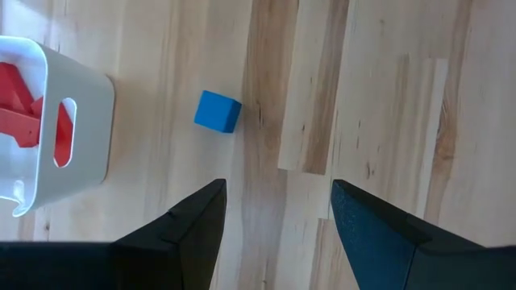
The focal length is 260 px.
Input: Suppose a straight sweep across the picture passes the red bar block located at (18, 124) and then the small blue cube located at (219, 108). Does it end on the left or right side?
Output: right
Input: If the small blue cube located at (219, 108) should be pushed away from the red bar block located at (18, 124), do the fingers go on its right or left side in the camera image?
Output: left
